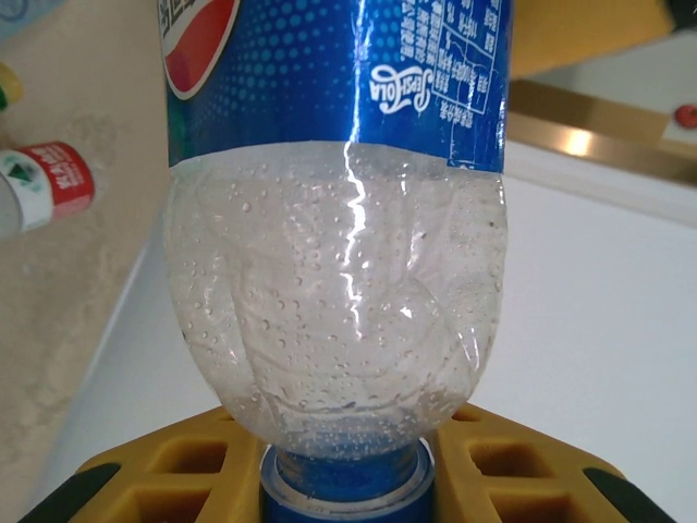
Can you tell how far the spot at pixel x=614, y=84 is from the camera? A rough figure will do.
=> 216 centimeters
dist the spot at pixel x=691, y=350 to the spot at pixel x=171, y=414? A rough figure will do.
=> 76 centimeters
what is distance of the spot at pixel x=171, y=414 to the camera
A rough figure will do.
=> 62 centimeters
How far back from the lens is the spot at pixel x=670, y=217? A rough figure will do.
=> 67 centimeters
For this image, determine the depth of the spot at pixel x=546, y=471. A rough figure will do.
=> 6 centimeters
How far into the scene is the spot at pixel x=525, y=339, counting from the camera? A rough figure will do.
=> 63 centimeters
i need the depth for the spot at pixel x=325, y=76
A rough figure will do.
=> 5 centimeters
